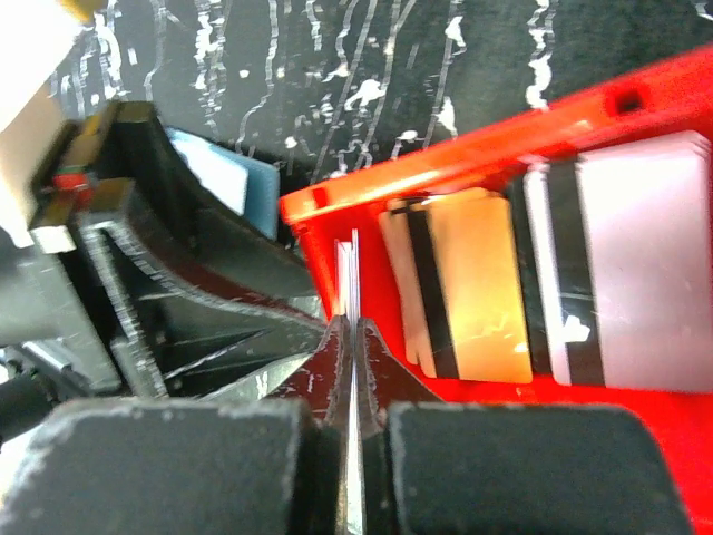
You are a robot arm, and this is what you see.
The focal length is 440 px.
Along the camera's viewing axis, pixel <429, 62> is 19.1 cm out.
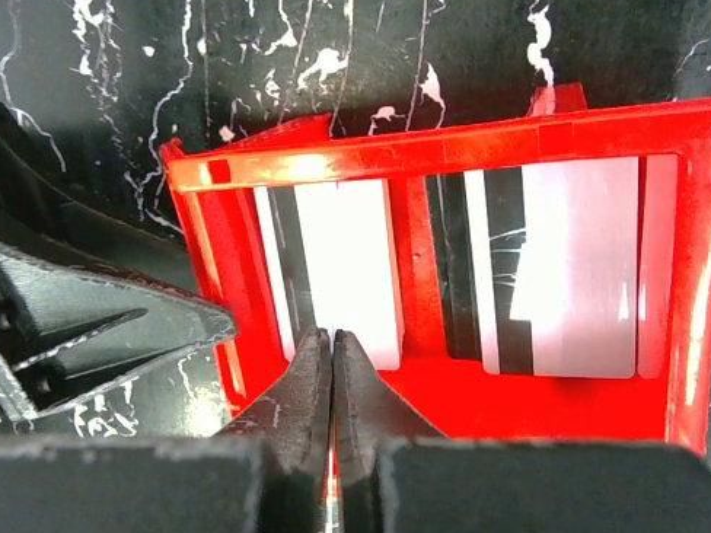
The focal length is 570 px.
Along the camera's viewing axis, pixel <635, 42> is 18.6 cm out.
